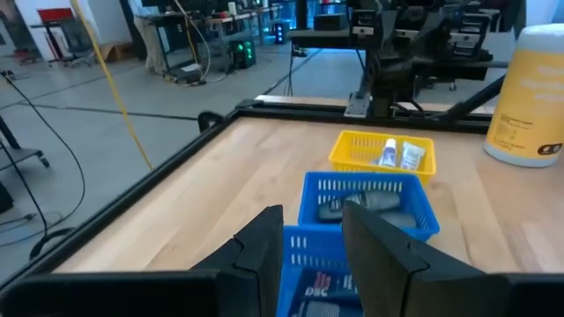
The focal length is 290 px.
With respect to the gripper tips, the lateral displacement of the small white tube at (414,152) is 20.4 centimetres right.
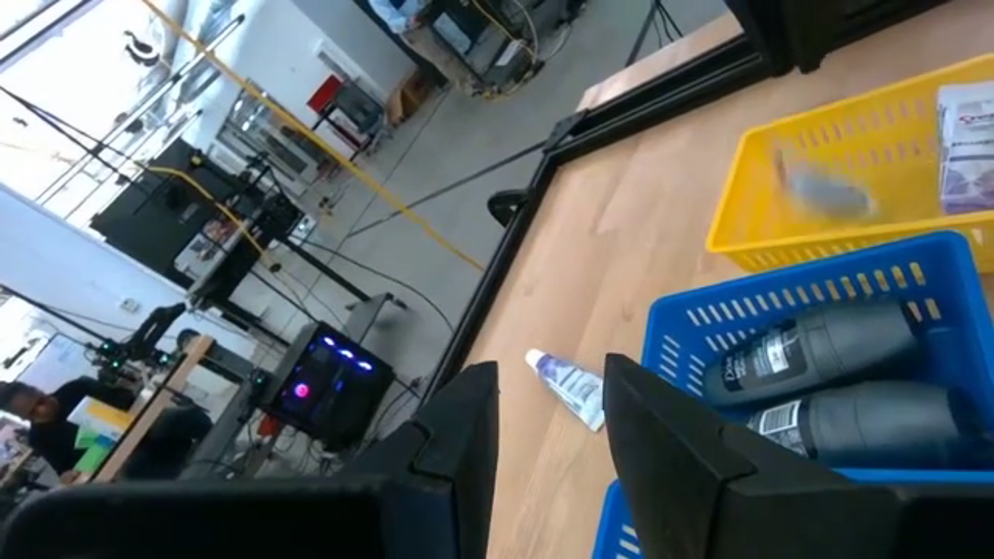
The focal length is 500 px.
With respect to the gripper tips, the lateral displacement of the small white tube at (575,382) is 4.6 centimetres right.
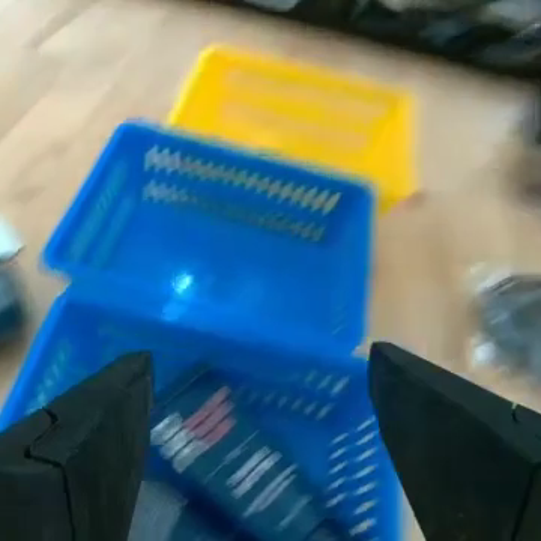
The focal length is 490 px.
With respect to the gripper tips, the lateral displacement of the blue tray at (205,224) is 1.7 centimetres left.
